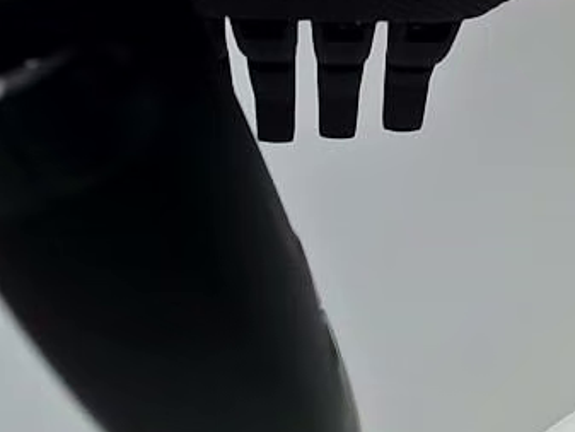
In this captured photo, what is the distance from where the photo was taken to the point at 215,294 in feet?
0.201

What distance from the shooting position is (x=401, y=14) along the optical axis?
76 mm

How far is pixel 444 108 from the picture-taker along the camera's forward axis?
465 millimetres

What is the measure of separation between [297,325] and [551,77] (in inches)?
19.10

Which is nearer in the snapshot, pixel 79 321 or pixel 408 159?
pixel 79 321

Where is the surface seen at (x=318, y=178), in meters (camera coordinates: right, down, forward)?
(0.029, -0.035, 0.471)

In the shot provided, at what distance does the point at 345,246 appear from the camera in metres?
0.491

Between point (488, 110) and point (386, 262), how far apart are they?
173 mm

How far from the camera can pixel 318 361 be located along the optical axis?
7.7 centimetres

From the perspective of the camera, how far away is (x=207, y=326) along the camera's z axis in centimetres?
6.3

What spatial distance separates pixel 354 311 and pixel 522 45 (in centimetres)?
29.6

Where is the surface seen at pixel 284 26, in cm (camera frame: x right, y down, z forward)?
(-0.1, -4.2, 11.2)

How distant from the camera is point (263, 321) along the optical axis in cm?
6.6

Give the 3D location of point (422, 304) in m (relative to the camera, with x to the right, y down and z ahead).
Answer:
(0.134, 0.087, 0.511)

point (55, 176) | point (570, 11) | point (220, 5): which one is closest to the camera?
point (55, 176)

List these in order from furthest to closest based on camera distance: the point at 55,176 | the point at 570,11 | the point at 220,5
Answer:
the point at 570,11 > the point at 220,5 > the point at 55,176

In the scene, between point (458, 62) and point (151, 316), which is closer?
point (151, 316)

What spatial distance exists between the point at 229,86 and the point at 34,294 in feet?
0.107

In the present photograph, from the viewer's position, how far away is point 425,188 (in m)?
0.483

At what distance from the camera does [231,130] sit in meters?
0.057

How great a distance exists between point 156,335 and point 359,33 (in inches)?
3.80

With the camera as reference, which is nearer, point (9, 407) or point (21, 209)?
point (21, 209)

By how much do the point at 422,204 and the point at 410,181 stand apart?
0.025 meters
